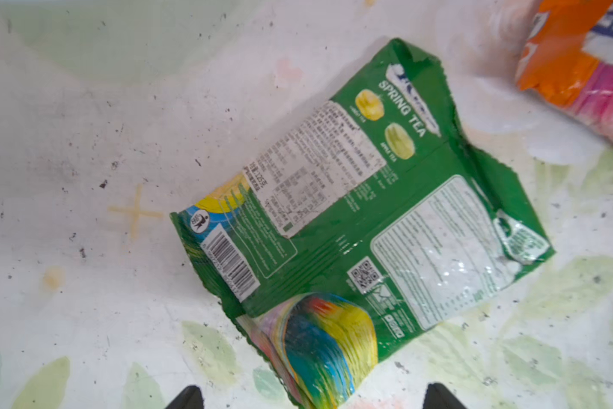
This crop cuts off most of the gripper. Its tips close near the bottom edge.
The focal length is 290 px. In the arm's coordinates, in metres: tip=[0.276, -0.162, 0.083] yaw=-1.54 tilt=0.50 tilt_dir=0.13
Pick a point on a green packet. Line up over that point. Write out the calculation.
Green packet: pixel (373, 225)
Where the gripper would land: (317, 358)
Gap right in the picture ~ 0.028 m
Gap up in the picture ~ 0.057 m
Picture right, in the arm's axes = (cos(yaw), sin(yaw)) = (cos(-1.54), sin(-1.54)) = (0.031, -1.000)
Picture up, in the arm's axes = (-sin(yaw), cos(yaw)) = (1.000, 0.031)
Move = gap right * picture right + gap up * picture up = 0.028 * (0.031, -1.000) + 0.057 * (1.000, 0.031) = (0.058, -0.026) m
Target = tip + move = (0.276, -0.162) + (0.058, -0.026) = (0.334, -0.188) m
Distance to move = sqrt(0.058**2 + (-0.026)**2) = 0.064 m
Lined up already (within 0.02 m)? 0.064 >= 0.02, so no
